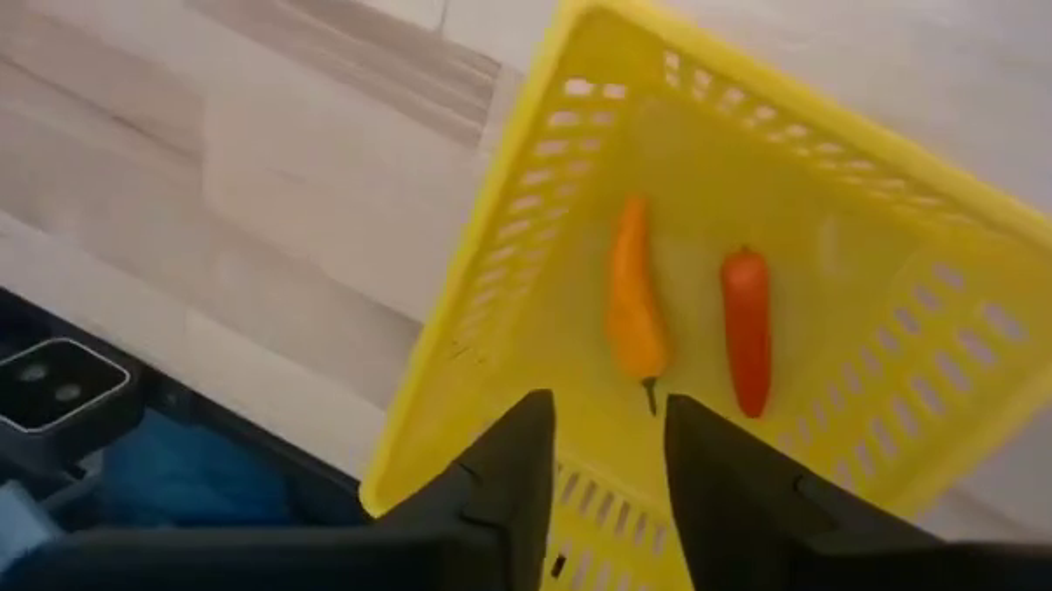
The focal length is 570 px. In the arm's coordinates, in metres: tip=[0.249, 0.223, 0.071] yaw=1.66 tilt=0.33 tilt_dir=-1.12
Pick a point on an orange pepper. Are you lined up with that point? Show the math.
Orange pepper: at (634, 300)
Spot straight below the gripper: (669, 277)
Offset right in the image ~ -0.009 m
Offset up in the image ~ -0.005 m
Image right, in the arm's axes = (cos(yaw), sin(yaw)) = (cos(1.66), sin(1.66)) = (-0.089, 0.996)
Image up, in the arm's axes = (-sin(yaw), cos(yaw)) = (-0.996, -0.089)
Move = offset right * image right + offset up * image up = -0.009 * (-0.089, 0.996) + (-0.005) * (-0.996, -0.089) = (0.006, -0.009) m
Target = tip + move = (0.249, 0.223) + (0.006, -0.009) = (0.255, 0.214) m
Length of the move = sqrt(0.006**2 + (-0.009)**2) = 0.011 m
Lined up (within 0.02 m)? 0.011 < 0.02, so yes
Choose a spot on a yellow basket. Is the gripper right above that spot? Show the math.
Yellow basket: at (524, 227)
Spot straight below the gripper: (669, 277)
Offset right in the image ~ -0.033 m
Offset up in the image ~ 0.021 m
Image right, in the arm's axes = (cos(yaw), sin(yaw)) = (cos(1.66), sin(1.66)) = (-0.089, 0.996)
Image up, in the arm's axes = (-sin(yaw), cos(yaw)) = (-0.996, -0.089)
Move = offset right * image right + offset up * image up = -0.033 * (-0.089, 0.996) + 0.021 * (-0.996, -0.089) = (-0.018, -0.035) m
Target = tip + move = (0.249, 0.223) + (-0.018, -0.035) = (0.231, 0.188) m
Length of the move = sqrt((-0.018)**2 + (-0.035)**2) = 0.039 m
Lined up (within 0.02 m)? 0.039 >= 0.02, so no
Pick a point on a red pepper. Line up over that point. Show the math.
Red pepper: at (747, 328)
Spot straight below the gripper: (669, 277)
Offset right in the image ~ 0.024 m
Offset up in the image ~ -0.008 m
Image right, in the arm's axes = (cos(yaw), sin(yaw)) = (cos(1.66), sin(1.66)) = (-0.089, 0.996)
Image up, in the arm's axes = (-sin(yaw), cos(yaw)) = (-0.996, -0.089)
Move = offset right * image right + offset up * image up = 0.024 * (-0.089, 0.996) + (-0.008) * (-0.996, -0.089) = (0.006, 0.025) m
Target = tip + move = (0.249, 0.223) + (0.006, 0.025) = (0.255, 0.248) m
Length of the move = sqrt(0.006**2 + 0.025**2) = 0.026 m
Already lined up (within 0.02 m)? 0.026 >= 0.02, so no
